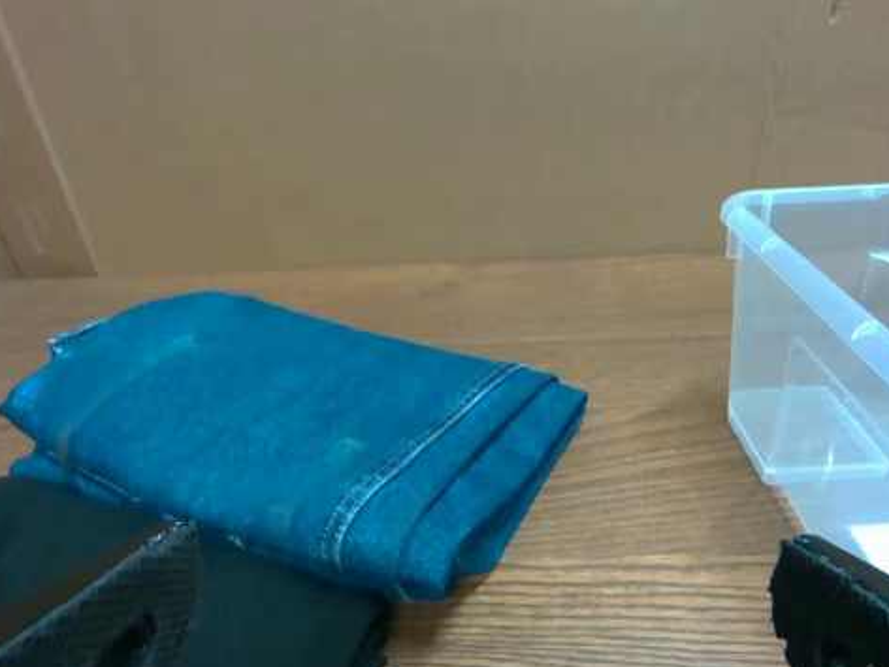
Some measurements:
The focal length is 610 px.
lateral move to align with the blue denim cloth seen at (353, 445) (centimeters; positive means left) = 6.8
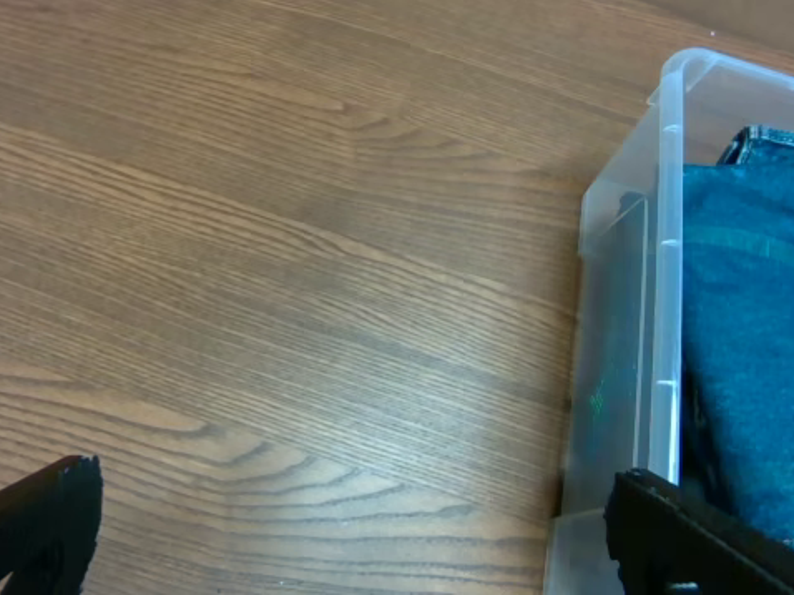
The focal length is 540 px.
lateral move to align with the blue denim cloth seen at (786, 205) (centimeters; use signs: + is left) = -26.4
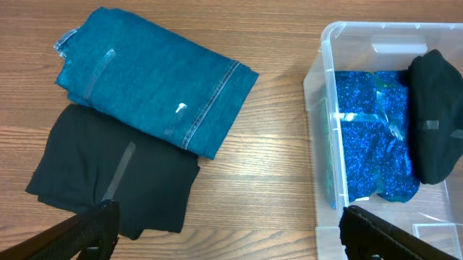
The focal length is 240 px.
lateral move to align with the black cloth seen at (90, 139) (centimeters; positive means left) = 22.4
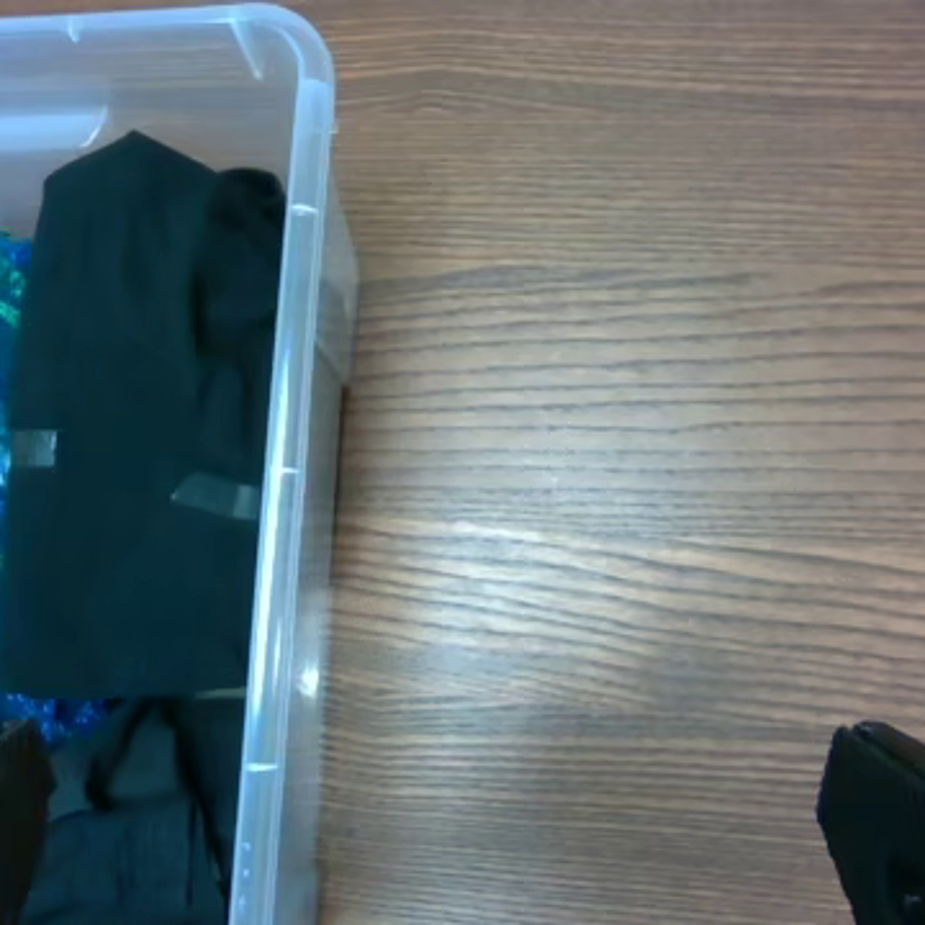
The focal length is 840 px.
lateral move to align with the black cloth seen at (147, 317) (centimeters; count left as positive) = 10.3
